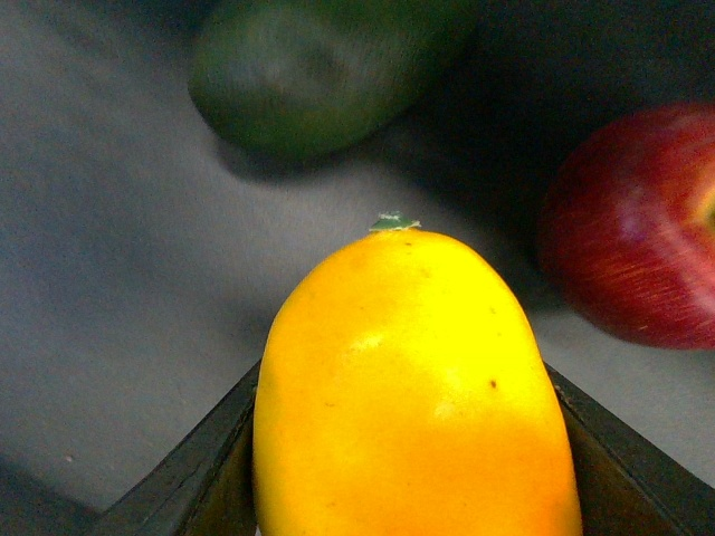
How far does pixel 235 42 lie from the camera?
0.444 feet

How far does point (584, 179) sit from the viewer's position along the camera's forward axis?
0.128 metres

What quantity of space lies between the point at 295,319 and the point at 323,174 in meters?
0.109

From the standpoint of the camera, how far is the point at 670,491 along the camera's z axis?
0.205 ft

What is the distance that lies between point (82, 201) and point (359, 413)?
0.530 feet

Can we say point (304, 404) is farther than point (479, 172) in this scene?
No

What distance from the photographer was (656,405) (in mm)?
177

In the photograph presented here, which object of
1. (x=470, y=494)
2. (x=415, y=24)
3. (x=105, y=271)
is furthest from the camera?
(x=105, y=271)

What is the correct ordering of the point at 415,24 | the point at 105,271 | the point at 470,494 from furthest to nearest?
the point at 105,271 > the point at 415,24 > the point at 470,494

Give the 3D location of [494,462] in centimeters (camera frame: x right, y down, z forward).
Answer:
(2.1, 2.9, 6.7)

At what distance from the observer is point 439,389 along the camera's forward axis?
0.068 meters

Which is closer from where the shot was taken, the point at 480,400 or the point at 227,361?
the point at 480,400

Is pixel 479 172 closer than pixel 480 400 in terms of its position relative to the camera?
No

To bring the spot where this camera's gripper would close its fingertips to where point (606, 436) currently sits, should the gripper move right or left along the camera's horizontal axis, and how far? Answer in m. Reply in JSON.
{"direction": "right", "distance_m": 0.033}

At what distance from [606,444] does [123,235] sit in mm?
175

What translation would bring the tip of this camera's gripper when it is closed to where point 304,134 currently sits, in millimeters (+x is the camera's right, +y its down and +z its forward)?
(-26, -69, 49)

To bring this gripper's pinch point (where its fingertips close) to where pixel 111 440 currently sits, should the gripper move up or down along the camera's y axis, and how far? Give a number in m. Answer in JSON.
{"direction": "down", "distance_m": 0.043}

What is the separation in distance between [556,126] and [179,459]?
18.4 centimetres

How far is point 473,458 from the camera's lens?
0.067 metres

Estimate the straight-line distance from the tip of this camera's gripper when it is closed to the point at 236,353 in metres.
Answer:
0.094

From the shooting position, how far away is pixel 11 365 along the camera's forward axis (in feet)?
0.561

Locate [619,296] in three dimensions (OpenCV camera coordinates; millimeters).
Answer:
(72, 6, 122)

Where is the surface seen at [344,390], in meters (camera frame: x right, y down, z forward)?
(-0.002, 0.018, 0.069)

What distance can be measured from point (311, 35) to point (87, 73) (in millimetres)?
106

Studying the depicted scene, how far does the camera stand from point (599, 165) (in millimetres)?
126

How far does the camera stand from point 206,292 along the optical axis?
17.6 centimetres
